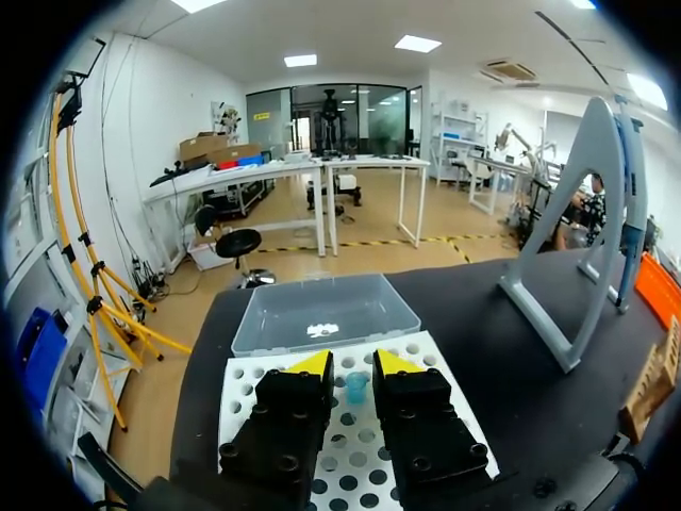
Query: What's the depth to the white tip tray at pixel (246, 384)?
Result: ~10 cm
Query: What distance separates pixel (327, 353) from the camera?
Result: ~11 cm
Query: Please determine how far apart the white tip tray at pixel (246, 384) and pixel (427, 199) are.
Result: ~339 cm
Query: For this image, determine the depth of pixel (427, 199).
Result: ~311 cm
